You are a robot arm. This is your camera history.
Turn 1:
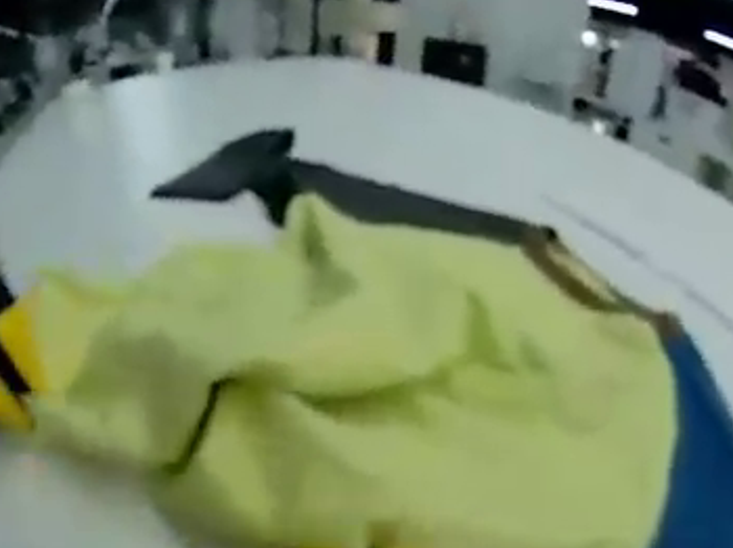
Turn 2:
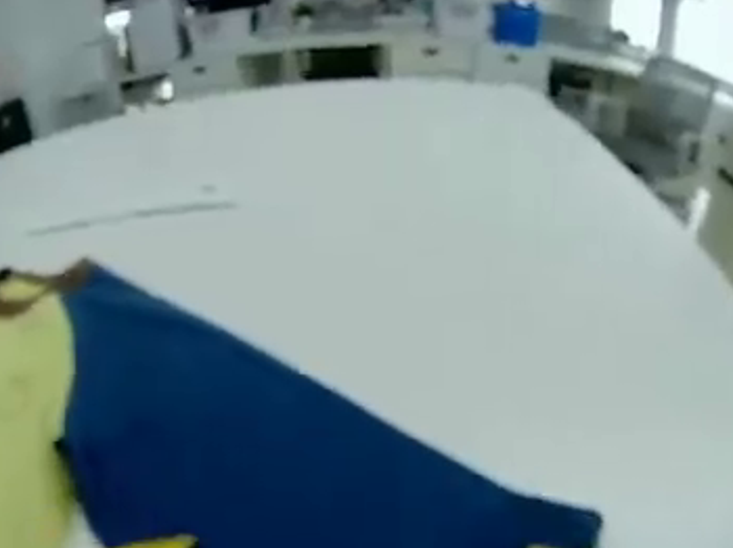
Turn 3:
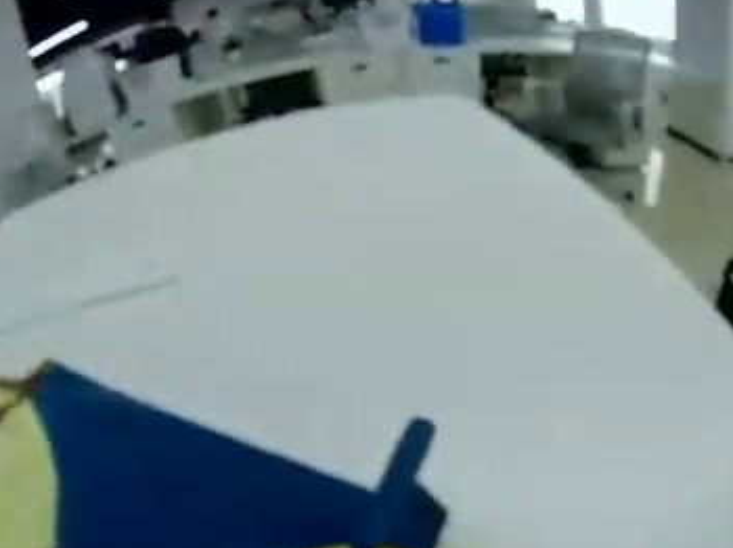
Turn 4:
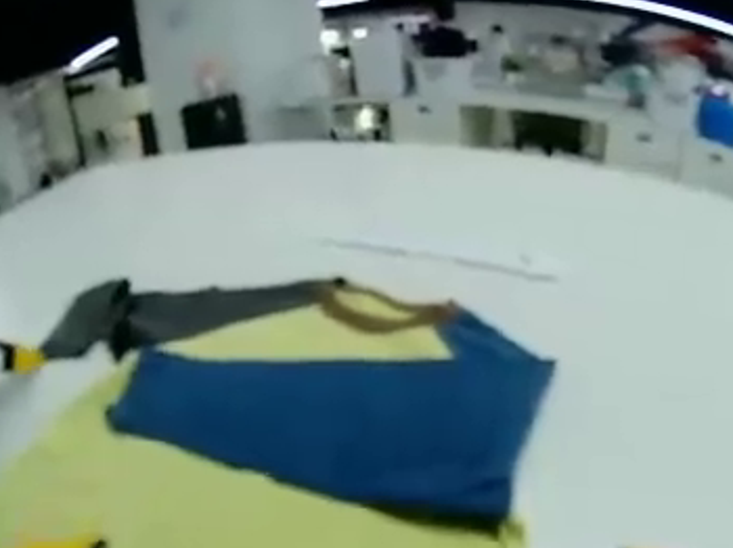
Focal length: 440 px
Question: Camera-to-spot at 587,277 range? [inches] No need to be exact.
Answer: 17 inches

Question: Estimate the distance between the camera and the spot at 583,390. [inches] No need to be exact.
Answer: 11 inches

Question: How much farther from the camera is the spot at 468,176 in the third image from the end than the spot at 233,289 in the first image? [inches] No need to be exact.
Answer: 9 inches

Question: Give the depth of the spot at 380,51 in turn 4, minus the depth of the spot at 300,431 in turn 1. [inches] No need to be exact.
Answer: 86 inches

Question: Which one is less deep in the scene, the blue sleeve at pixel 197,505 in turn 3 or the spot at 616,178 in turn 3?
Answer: the blue sleeve at pixel 197,505 in turn 3

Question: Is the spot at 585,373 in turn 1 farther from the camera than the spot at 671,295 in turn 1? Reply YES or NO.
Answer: NO

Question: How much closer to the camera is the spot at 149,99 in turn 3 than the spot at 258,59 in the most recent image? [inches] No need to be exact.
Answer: 28 inches

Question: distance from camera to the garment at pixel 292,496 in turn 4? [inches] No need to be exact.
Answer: 9 inches

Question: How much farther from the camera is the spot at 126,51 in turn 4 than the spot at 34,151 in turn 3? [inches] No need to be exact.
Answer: 31 inches

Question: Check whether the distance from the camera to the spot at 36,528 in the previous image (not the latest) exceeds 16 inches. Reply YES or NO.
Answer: NO

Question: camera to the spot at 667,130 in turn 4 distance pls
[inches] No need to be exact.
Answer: 71 inches

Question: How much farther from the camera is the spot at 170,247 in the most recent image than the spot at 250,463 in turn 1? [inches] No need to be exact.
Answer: 19 inches

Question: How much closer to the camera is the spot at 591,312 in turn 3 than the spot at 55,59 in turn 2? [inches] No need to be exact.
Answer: 71 inches

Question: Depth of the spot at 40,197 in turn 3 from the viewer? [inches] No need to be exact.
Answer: 88 inches

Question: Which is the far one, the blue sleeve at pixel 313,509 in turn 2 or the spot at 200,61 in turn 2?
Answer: the spot at 200,61 in turn 2

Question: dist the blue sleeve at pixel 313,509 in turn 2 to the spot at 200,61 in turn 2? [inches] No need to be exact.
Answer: 94 inches

